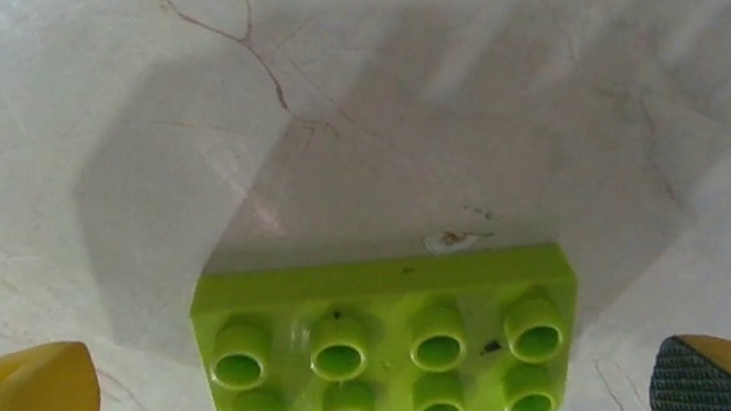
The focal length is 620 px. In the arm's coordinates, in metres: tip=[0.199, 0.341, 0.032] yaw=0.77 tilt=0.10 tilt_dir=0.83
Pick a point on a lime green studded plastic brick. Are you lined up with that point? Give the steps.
Lime green studded plastic brick: at (381, 347)
Going straight down, the gripper lands at: (370, 337)
Error right in the image ~ 0.001 m
Error up in the image ~ -0.004 m
Image right, in the arm's axes = (cos(yaw), sin(yaw)) = (cos(0.77), sin(0.77)) = (0.718, 0.696)
Image up, in the arm's axes = (-sin(yaw), cos(yaw)) = (-0.696, 0.718)
Move = error right * image right + error up * image up = 0.001 * (0.718, 0.696) + (-0.004) * (-0.696, 0.718) = (0.004, -0.002) m
New position = tip + move = (0.199, 0.341) + (0.004, -0.002) = (0.203, 0.339) m
Length of the move = sqrt(0.004**2 + (-0.002)**2) = 0.004 m
Lined up (within 0.02 m)? 0.004 < 0.02, so yes
